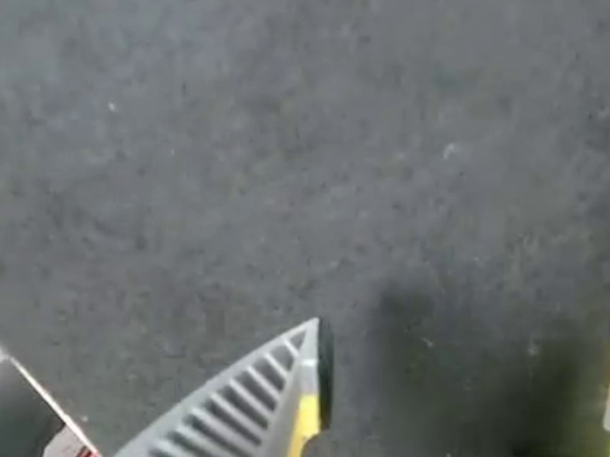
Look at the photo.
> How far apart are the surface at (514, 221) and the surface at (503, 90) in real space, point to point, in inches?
1.0 in
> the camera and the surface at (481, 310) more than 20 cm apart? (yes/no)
No
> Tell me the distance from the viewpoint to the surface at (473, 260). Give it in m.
0.141 m
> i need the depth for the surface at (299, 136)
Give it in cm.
14.0 cm
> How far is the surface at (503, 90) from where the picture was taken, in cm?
13.0 cm
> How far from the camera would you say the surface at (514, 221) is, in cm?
13.7 cm
